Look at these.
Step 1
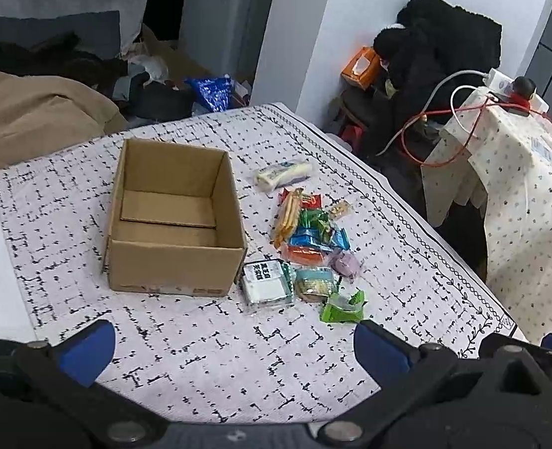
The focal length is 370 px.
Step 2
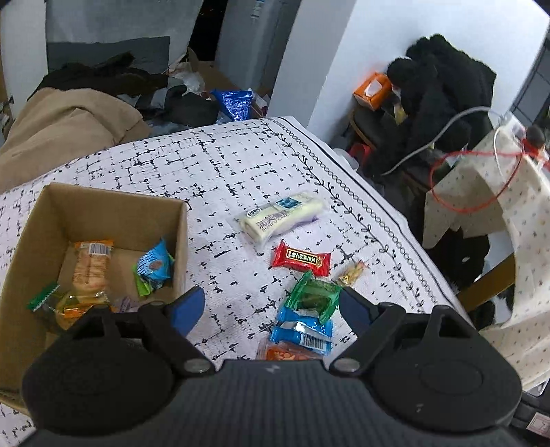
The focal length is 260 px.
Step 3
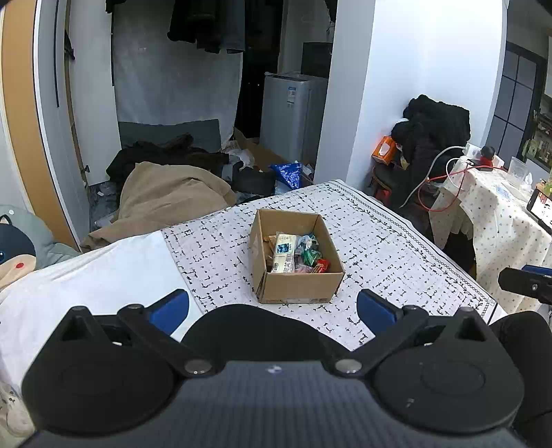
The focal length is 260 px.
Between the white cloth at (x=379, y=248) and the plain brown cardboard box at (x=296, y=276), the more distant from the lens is the white cloth.
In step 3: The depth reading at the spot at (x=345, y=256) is 640 millimeters.
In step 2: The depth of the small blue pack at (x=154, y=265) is 236 millimeters.
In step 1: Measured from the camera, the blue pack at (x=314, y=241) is 559 millimeters away.
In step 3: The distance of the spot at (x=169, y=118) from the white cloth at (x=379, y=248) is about 1888 millimeters.
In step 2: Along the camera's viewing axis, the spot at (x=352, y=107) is 905 millimeters out.
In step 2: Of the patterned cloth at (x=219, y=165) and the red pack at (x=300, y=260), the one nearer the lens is the red pack.
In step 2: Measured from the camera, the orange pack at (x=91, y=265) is 206 millimeters away.
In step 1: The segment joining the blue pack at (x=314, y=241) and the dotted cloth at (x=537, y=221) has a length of 397 millimeters.
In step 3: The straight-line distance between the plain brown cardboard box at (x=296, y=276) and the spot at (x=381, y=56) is 1112 millimeters.
